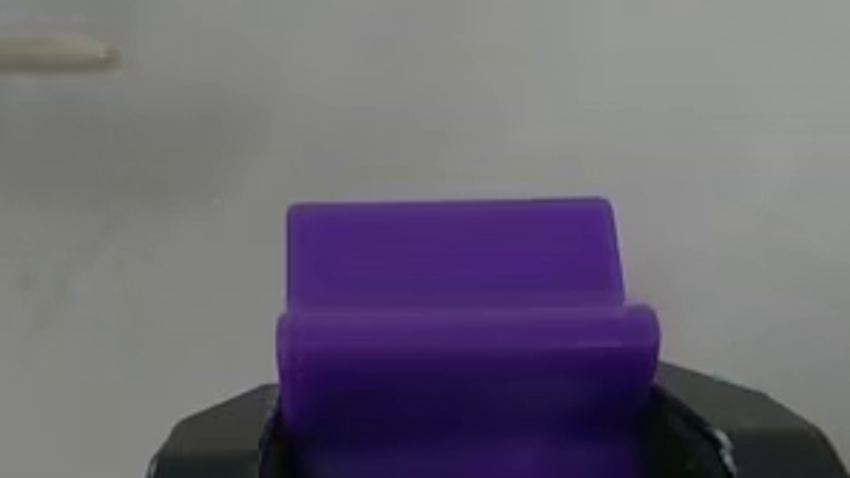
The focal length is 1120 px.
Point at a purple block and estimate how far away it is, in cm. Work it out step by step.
Location: (456, 388)
Opposite edges: (280, 395), (653, 388)
Span in pixels = sqrt((653 - 280)^2 + (395 - 388)^2) = 373 px
Physical span ≈ 2.8 cm
Distance from the camera = focal length * physical span / span in pixels = 1120 * 2.8 / 373 = 8.4 cm
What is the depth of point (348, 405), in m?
0.085
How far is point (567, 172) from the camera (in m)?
0.158
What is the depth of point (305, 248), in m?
0.098
